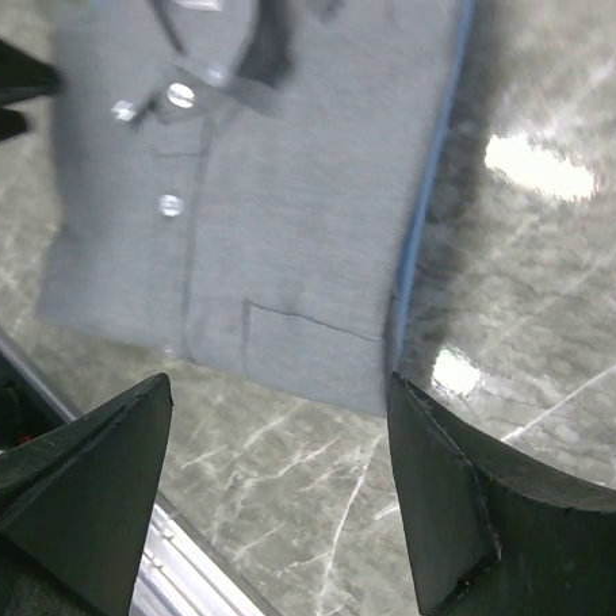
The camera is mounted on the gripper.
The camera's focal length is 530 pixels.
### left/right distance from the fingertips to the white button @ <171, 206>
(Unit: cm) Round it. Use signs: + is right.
-7

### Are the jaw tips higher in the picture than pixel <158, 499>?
yes

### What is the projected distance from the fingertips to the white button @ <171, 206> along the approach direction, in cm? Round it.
16

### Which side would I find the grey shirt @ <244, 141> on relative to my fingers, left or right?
left

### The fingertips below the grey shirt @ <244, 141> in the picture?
yes

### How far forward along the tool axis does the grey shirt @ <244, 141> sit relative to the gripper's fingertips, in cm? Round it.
17

